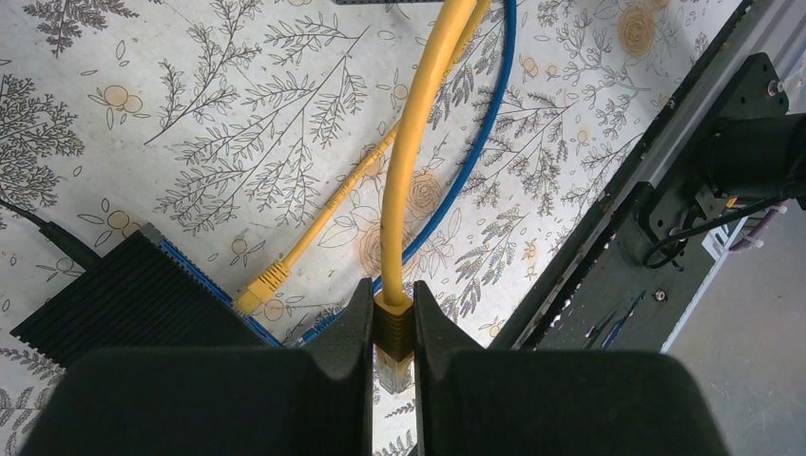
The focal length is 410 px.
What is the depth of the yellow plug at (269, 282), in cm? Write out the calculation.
Physical size ~ 3.5 cm
Endpoints: (240, 312), (286, 266)
Size in the image = sqrt((286 - 240)**2 + (312 - 266)**2) = 65 px
Distance from the camera = focal length * physical size / size in the image = 410 * 3.5 / 65 = 22.1 cm
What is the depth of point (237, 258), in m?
0.227
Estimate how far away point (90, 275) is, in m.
0.182
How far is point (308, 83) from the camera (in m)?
0.230
